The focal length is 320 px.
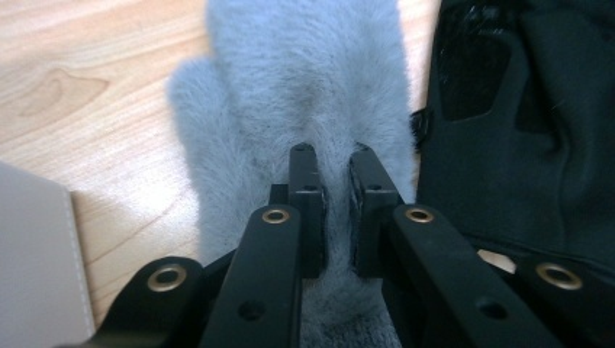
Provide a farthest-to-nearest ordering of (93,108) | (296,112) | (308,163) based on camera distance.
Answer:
(93,108) → (296,112) → (308,163)

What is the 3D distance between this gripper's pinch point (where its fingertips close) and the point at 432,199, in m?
0.04

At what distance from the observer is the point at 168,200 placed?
12.8 cm

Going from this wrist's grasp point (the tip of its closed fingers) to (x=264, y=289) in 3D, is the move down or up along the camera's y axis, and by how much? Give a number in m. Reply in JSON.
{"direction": "down", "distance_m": 0.018}

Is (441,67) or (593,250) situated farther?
(441,67)

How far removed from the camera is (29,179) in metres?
0.11

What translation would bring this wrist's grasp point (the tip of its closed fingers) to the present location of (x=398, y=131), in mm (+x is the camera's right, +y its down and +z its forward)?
(26, -19, 12)

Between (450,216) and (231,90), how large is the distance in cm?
9.6

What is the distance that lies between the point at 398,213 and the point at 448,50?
10.2cm

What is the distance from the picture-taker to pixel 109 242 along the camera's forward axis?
0.400 ft

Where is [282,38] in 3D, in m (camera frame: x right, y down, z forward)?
(-0.010, -0.053, 0.123)

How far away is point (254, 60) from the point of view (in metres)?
0.12

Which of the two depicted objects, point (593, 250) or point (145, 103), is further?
point (145, 103)

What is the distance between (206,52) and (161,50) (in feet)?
0.07

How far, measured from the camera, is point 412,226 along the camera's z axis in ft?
0.23

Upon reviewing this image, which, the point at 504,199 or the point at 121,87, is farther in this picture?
the point at 121,87

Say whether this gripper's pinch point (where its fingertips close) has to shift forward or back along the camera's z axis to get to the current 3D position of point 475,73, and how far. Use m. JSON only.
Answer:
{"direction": "forward", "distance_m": 0.021}

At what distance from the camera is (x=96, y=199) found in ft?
0.42

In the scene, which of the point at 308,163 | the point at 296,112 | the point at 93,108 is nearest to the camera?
the point at 308,163

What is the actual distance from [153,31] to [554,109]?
0.606ft

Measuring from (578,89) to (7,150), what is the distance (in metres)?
0.24

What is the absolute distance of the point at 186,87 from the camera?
12.7cm

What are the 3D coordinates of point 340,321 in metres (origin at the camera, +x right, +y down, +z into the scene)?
(0.010, 0.046, 0.098)

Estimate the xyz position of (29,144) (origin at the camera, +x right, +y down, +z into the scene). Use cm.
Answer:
(-11.8, -1.3, 13.3)

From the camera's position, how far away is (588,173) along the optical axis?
12.0cm

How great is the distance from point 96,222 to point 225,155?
0.06 metres

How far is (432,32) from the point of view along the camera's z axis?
0.519 feet
